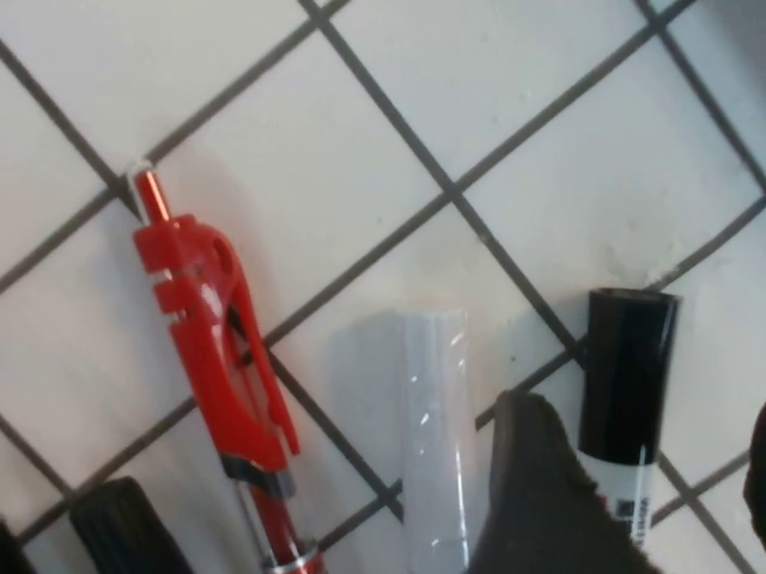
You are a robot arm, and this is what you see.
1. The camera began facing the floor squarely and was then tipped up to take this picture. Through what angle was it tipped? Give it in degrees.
8°
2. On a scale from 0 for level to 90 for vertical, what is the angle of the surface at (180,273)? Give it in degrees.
3°
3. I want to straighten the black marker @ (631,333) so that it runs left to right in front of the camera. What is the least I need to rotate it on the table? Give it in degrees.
87°
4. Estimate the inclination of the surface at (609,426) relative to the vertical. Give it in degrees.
49°
